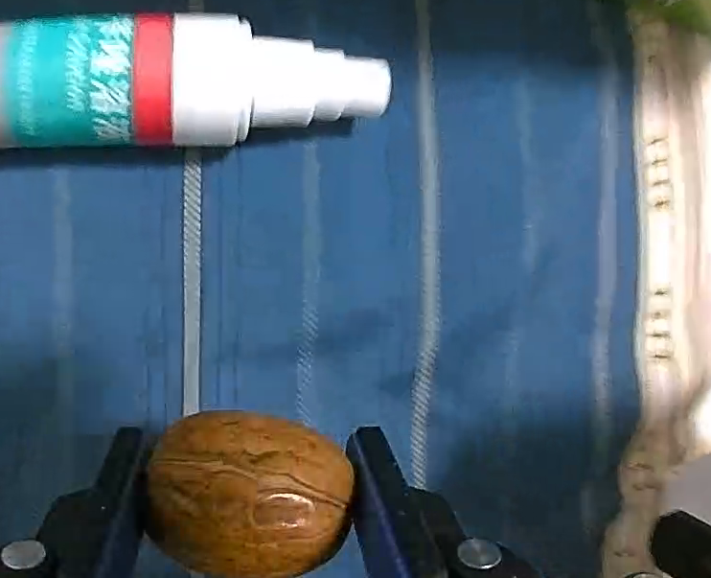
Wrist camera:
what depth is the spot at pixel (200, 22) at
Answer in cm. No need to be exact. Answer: 13
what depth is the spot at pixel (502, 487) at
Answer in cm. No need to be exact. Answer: 18
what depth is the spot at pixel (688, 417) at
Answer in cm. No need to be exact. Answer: 20
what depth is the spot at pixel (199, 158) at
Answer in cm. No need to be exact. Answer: 15
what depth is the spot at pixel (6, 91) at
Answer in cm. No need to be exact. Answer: 11
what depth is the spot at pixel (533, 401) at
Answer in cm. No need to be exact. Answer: 18
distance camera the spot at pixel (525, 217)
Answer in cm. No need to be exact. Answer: 17
